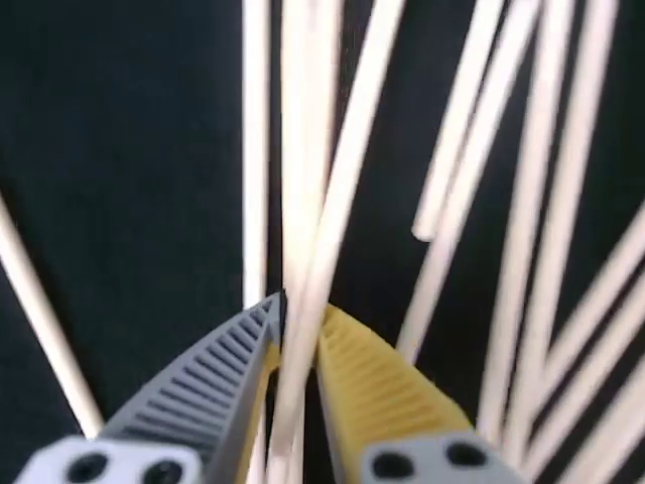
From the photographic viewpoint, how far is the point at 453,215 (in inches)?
4.45

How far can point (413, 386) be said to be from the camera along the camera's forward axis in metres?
0.09

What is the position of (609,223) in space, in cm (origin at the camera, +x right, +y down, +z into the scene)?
(7.4, -0.3, 11.4)

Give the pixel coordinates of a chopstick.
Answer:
(323, 253)

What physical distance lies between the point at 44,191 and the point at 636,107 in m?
0.14

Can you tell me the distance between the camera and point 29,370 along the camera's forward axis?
127mm

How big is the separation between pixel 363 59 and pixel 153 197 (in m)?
0.06

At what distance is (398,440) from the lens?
0.263 feet

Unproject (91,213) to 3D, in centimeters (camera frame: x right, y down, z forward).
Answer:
(-5.5, -0.6, 11.4)

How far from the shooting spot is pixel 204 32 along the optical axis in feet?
0.33

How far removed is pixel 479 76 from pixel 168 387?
0.310 ft

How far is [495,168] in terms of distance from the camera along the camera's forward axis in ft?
0.36

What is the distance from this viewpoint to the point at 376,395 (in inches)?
3.62

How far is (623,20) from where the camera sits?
0.328ft

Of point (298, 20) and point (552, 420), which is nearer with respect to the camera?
point (298, 20)

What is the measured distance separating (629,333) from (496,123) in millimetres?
70

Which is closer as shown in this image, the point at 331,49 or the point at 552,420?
the point at 331,49
